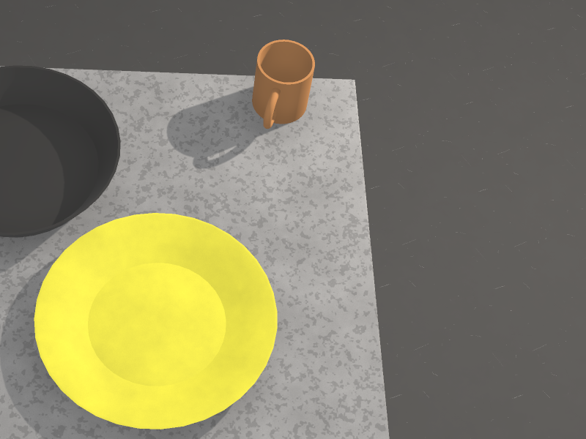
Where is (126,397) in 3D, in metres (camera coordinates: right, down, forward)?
(-0.174, 0.187, 1.108)

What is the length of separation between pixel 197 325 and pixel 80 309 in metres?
0.129

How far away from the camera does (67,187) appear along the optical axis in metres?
1.244

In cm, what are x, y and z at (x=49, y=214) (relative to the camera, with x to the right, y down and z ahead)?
(-28.1, -0.6, 122.2)

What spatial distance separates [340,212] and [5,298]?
1.313 feet

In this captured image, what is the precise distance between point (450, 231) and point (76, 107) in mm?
1144

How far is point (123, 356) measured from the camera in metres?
1.139

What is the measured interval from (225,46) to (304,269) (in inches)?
52.07

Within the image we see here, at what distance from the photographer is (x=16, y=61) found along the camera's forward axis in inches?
93.04

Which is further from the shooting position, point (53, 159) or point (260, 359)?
point (53, 159)

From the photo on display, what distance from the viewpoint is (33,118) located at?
1.291 m

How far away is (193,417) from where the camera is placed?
1.093 meters

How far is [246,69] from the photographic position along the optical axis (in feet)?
7.954

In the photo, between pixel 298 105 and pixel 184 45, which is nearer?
pixel 298 105

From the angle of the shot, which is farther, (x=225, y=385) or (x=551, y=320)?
(x=551, y=320)

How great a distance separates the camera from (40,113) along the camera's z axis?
129.6 centimetres

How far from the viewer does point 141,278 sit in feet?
3.909
